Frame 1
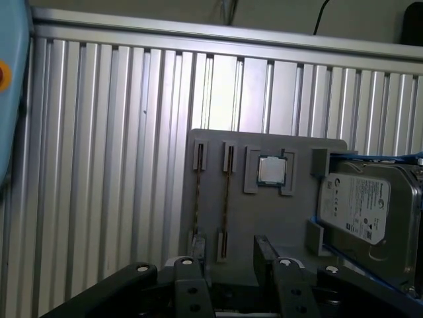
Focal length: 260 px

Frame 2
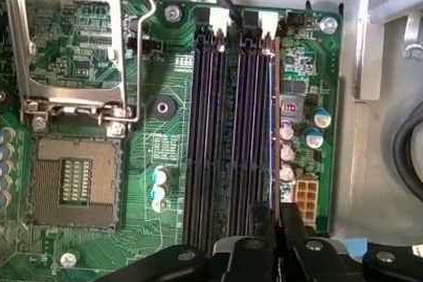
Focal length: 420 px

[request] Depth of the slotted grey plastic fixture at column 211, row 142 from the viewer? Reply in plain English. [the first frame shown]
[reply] I'd estimate 0.327m.
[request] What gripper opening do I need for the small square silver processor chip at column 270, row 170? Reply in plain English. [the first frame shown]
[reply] Looks like 0.034m.
